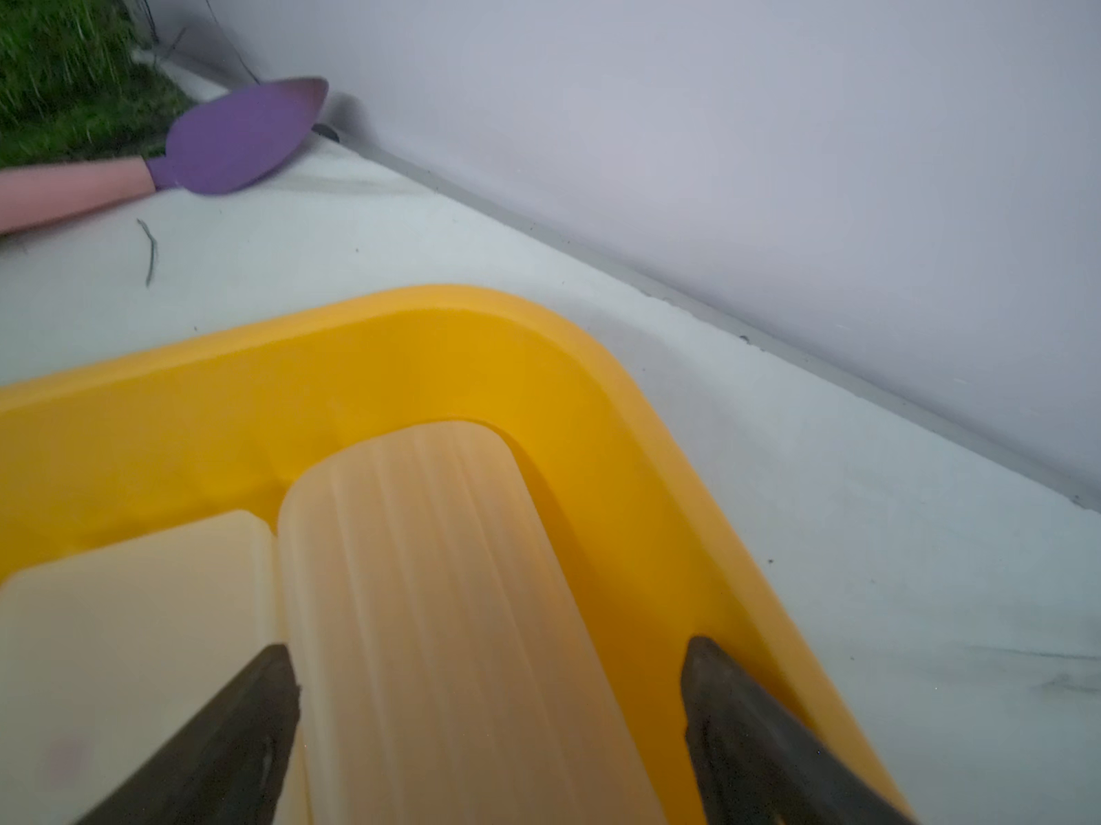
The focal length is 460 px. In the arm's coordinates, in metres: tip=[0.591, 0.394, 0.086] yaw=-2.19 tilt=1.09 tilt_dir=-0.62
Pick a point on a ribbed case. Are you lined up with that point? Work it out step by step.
Ribbed case: pixel (439, 608)
Where the gripper would land if it went straight down: (484, 686)
Offset right in the image ≈ -0.013 m
Offset up in the image ≈ 0.018 m
Image right, in the arm's axes = (cos(yaw), sin(yaw)) = (cos(-2.19), sin(-2.19)) = (-0.580, -0.814)
Image up, in the arm's axes = (-sin(yaw), cos(yaw)) = (0.814, -0.580)
Move = offset right × image right + offset up × image up = -0.013 × (-0.580, -0.814) + 0.018 × (0.814, -0.580) = (0.022, 0.000) m
Target = tip + move = (0.591, 0.394) + (0.022, 0.000) = (0.613, 0.394) m
Distance to move = √(0.022² + 0.000²) = 0.022 m
Lined up (within 0.02 m)? 0.022 ≥ 0.02, so no
